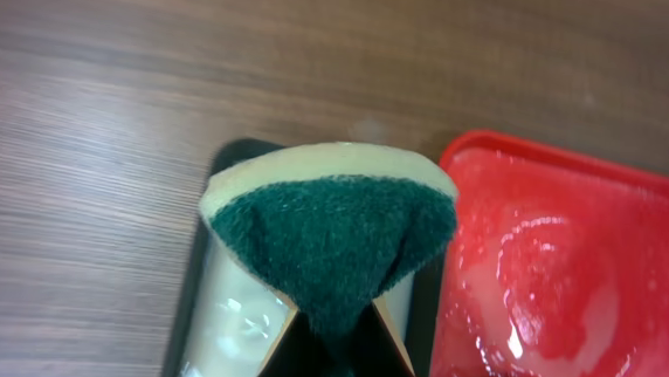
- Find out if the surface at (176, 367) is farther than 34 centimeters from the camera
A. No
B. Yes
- A
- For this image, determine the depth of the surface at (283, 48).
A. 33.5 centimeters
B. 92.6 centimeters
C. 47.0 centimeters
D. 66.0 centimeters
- A
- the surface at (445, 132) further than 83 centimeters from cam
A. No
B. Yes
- A
